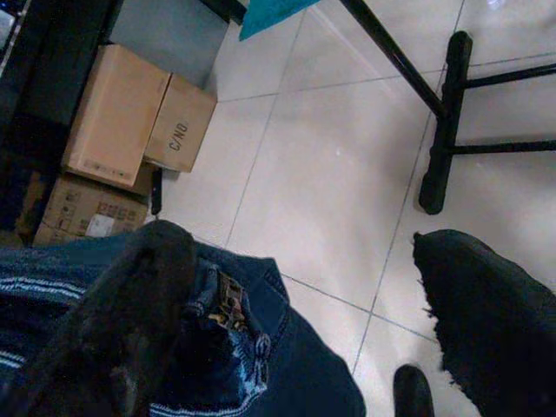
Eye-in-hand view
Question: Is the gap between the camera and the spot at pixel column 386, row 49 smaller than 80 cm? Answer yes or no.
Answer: yes

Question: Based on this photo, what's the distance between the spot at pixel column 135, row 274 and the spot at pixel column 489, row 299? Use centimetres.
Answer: roughly 7.3 cm

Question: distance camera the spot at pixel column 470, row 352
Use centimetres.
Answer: roughly 7.1 cm

